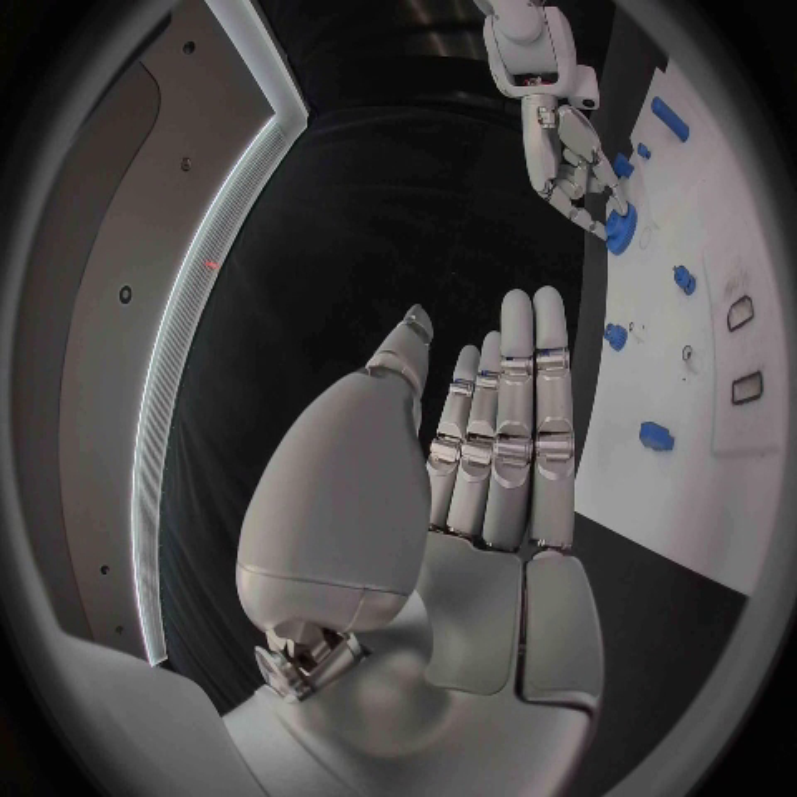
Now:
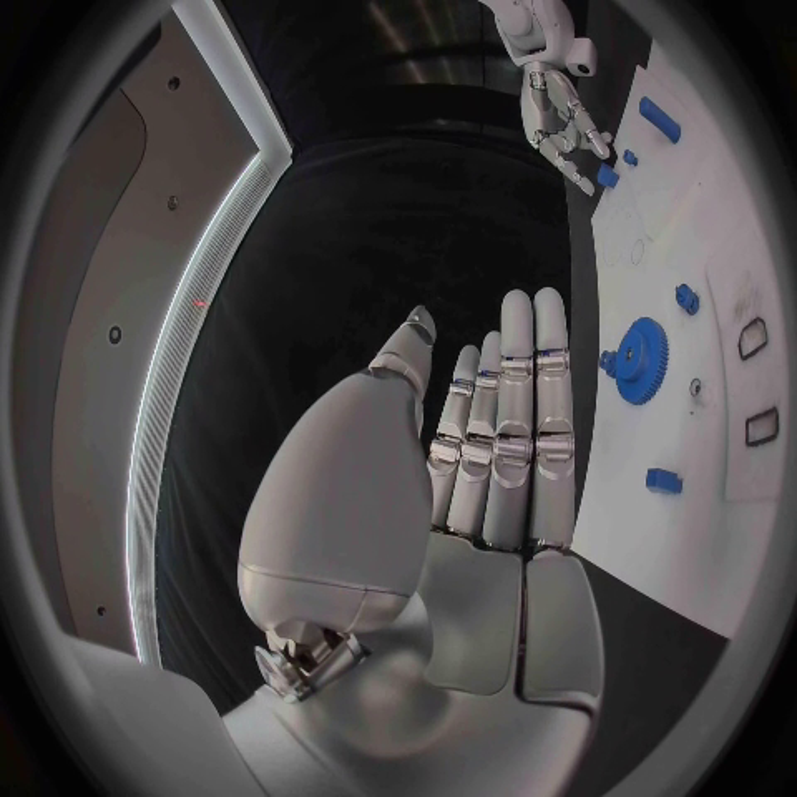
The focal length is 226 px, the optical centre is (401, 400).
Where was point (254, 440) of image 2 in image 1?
[264, 399]
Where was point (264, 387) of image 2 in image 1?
[276, 348]
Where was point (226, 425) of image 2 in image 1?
[236, 384]
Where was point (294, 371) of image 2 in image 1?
[307, 332]
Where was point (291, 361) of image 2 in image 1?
[304, 323]
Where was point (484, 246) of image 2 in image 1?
[499, 226]
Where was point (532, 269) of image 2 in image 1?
[546, 251]
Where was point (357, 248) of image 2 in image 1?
[374, 217]
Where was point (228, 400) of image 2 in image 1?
[238, 360]
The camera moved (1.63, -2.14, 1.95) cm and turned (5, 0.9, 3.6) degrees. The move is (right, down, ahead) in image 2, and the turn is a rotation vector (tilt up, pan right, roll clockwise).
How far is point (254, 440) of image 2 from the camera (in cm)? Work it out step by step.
Match in image 1: (264, 399)
Lens distortion: too large to triangulate
Depth by eye ~ 66.7 cm
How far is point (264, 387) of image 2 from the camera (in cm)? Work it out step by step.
Match in image 1: (276, 348)
Lens distortion: too large to triangulate
Depth by eye ~ 70.1 cm
